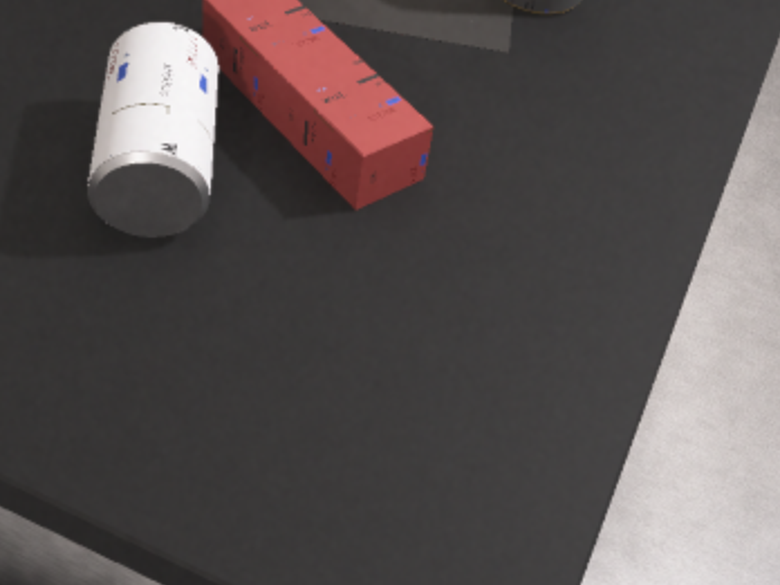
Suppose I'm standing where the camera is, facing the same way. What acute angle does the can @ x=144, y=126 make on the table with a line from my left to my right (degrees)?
87 deg.

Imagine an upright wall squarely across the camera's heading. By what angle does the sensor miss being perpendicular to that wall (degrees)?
42 deg.

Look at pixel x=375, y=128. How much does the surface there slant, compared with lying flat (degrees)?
0 deg.

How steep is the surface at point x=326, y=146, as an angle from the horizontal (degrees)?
90 deg.

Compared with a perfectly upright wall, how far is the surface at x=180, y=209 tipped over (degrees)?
0 deg.

